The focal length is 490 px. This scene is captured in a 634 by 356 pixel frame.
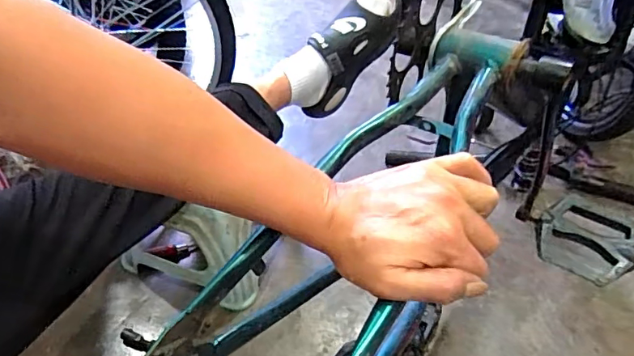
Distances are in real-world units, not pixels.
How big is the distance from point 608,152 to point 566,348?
1.832 ft

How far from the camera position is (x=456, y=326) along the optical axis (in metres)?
0.837

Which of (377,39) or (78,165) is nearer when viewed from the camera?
(78,165)

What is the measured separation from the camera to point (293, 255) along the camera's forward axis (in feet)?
3.026

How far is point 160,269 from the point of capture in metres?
0.851

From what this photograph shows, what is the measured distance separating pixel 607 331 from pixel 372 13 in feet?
2.132

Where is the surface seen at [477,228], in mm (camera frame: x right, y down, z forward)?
(110, 36, 357)

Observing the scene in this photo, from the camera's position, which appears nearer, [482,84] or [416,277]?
[416,277]

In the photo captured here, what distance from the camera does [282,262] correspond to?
91.5 cm

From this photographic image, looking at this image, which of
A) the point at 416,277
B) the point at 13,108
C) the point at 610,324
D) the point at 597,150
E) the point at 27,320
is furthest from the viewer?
the point at 597,150

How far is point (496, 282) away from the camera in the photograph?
88.7 cm

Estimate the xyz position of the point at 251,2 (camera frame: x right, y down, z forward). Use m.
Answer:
(-0.240, -0.627, 1.772)

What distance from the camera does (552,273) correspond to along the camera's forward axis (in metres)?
0.909

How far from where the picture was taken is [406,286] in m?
0.322

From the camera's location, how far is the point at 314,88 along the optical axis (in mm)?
907

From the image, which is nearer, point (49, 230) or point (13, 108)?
point (13, 108)

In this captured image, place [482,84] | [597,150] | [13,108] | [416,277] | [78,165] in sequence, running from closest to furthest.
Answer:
1. [13,108]
2. [78,165]
3. [416,277]
4. [482,84]
5. [597,150]

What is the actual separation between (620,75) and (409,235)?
1.114 meters

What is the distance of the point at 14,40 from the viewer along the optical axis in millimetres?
226

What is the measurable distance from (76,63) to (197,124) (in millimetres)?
76

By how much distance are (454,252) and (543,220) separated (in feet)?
0.756

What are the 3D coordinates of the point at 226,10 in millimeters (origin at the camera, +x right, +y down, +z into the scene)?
(-169, -307, 905)

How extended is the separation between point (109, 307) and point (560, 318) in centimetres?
77.3
